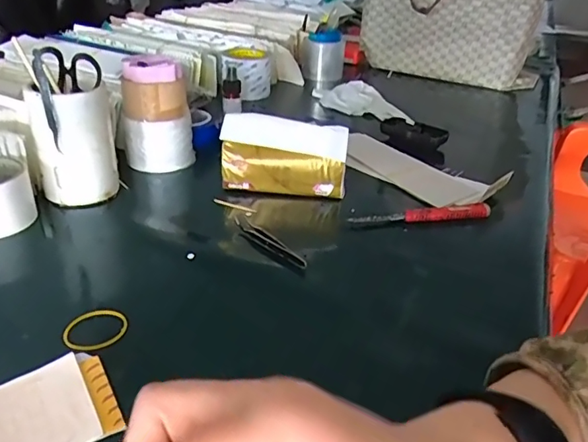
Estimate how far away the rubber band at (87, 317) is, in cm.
42.6
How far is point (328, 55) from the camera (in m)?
1.103
